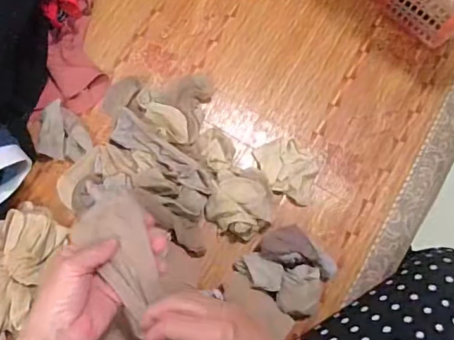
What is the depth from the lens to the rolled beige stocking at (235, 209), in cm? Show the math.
Edge pixels: (245, 169), (245, 242)
Physical span parallel to the image plane ≈ 9.4 cm
Span in pixels = 242 - 169 = 73 px
Focal length ≈ 460 px
Distance from the camera = focal length × physical span / span in pixels = 460 × 9.4 / 73 = 59.2 cm
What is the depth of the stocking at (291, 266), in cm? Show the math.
Edge pixels: (258, 242), (320, 301)
Physical span parallel to the image plane ≈ 10.7 cm
Span in pixels = √((320 - 258)² + (301 - 242)²) = 86 px
Distance from the camera = focal length × physical span / span in pixels = 460 × 10.7 / 86 = 57.2 cm
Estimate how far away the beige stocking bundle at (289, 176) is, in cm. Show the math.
Edge pixels: (269, 142), (308, 204)
Physical span parallel to the image plane ≈ 10.0 cm
Span in pixels = √((308 - 269)² + (204 - 142)²) = 73 px
Distance from the camera = focal length × physical span / span in pixels = 460 × 10.0 / 73 = 63.0 cm
